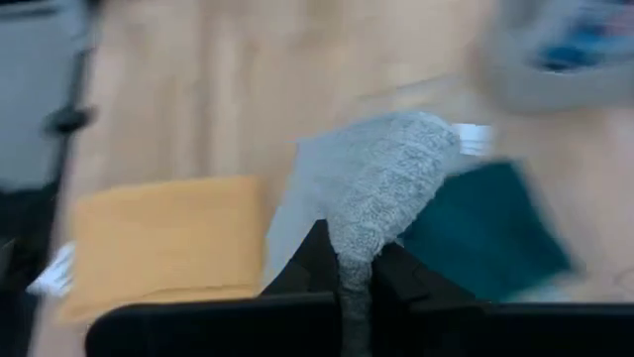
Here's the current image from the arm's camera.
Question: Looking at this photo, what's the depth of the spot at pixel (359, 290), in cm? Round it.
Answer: 8 cm

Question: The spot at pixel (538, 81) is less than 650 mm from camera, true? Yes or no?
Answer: yes

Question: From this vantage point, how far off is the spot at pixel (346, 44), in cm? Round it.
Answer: 44 cm

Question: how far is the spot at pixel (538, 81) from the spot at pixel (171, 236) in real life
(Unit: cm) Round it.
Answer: 41 cm

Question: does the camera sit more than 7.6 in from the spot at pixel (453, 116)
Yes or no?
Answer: yes

